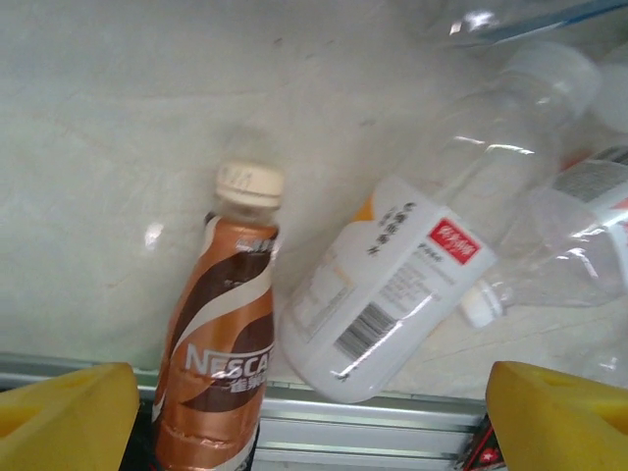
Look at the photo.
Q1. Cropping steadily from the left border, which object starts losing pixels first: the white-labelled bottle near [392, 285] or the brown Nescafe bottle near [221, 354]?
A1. The brown Nescafe bottle

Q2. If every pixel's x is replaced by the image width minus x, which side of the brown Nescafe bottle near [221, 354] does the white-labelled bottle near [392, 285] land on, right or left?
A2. Left

